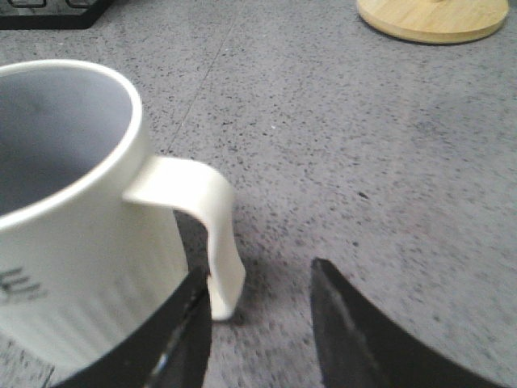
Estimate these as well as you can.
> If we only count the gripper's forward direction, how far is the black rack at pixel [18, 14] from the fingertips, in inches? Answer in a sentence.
The approach depth from the fingertips to the black rack at pixel [18, 14] is about 12.9 in.
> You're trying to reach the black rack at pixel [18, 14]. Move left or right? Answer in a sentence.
To line up with the black rack at pixel [18, 14], the gripper must shift left.
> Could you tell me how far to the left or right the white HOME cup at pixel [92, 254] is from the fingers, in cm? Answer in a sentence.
Compared with the fingertips, the white HOME cup at pixel [92, 254] sits off to the side by 4.3 cm to the left.
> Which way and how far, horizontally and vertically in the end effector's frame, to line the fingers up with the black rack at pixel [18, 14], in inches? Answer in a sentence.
In the tool frame, pointing the fingers straight at the black rack at pixel [18, 14] calls for a shift of 9.2 in to the left and 3.6 in up.
